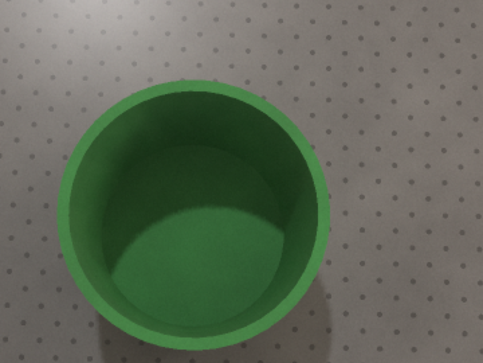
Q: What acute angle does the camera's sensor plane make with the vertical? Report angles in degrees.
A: Approximately 78°
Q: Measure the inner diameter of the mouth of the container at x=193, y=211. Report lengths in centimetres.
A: Approximately 8 cm
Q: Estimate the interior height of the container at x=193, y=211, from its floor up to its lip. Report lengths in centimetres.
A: Approximately 6 cm
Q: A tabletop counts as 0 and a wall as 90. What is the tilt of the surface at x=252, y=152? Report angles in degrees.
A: Approximately 84°
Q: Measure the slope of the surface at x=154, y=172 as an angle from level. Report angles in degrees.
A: Approximately 0°
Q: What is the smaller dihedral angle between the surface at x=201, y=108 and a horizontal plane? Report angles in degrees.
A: Approximately 85°
